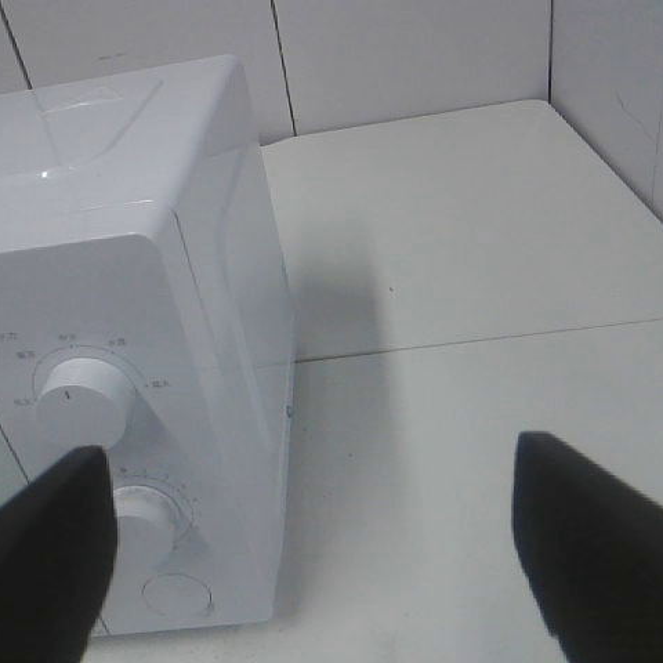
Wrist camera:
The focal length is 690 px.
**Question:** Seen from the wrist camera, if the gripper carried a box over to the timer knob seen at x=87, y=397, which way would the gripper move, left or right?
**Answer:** left

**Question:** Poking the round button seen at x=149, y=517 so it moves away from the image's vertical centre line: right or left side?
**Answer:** right

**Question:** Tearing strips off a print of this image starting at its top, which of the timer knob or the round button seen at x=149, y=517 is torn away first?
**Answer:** the timer knob

